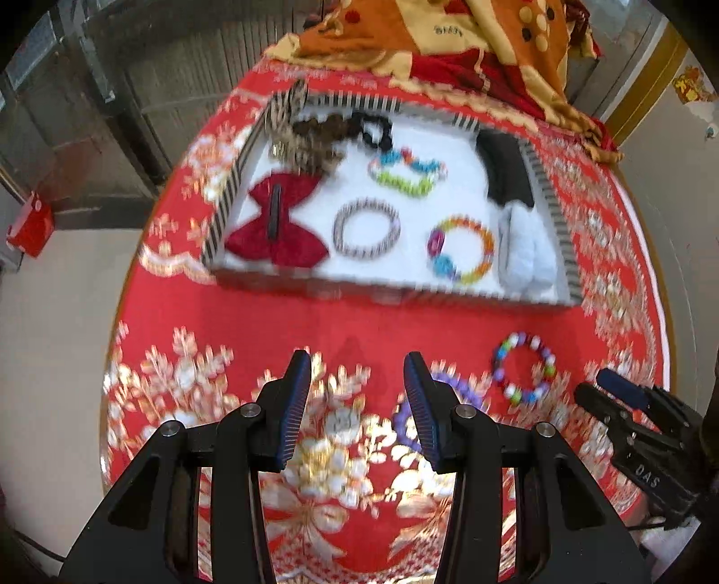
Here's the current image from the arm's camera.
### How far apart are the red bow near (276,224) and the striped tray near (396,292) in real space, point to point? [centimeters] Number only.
10.6

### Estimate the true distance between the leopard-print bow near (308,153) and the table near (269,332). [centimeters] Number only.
16.1

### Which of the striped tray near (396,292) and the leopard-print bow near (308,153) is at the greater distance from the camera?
leopard-print bow

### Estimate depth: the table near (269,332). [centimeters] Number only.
19.9

